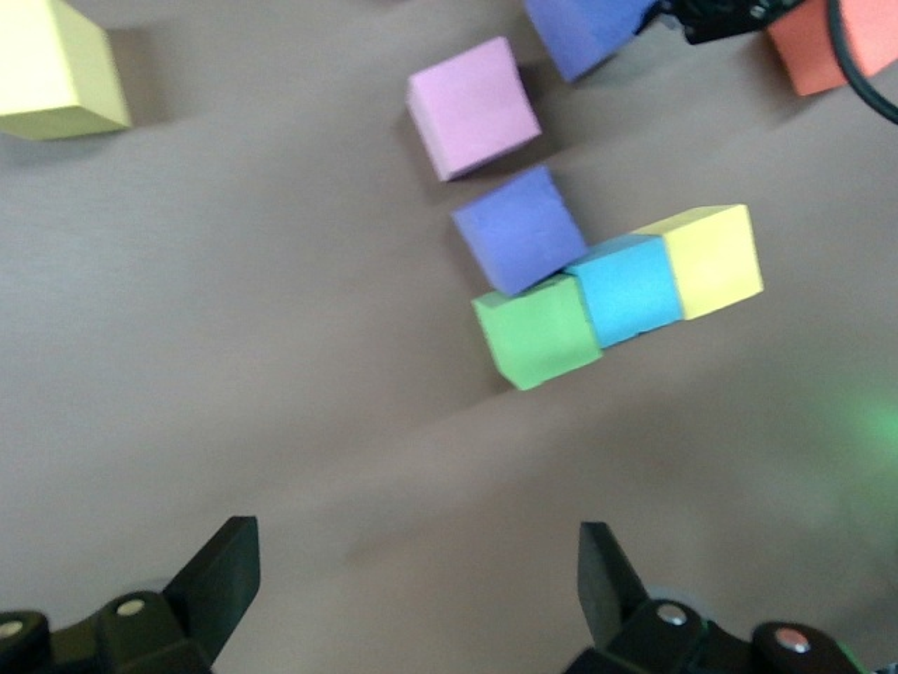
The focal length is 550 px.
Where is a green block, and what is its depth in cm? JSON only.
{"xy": [540, 337], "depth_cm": 35.8}
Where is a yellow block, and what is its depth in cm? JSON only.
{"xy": [61, 90], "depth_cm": 29.4}
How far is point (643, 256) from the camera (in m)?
0.355
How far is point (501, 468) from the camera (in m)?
0.437
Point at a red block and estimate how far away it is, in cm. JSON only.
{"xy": [800, 34], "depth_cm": 37.3}
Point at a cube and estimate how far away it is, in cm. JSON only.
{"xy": [472, 113], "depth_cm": 32.2}
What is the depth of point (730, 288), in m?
0.367
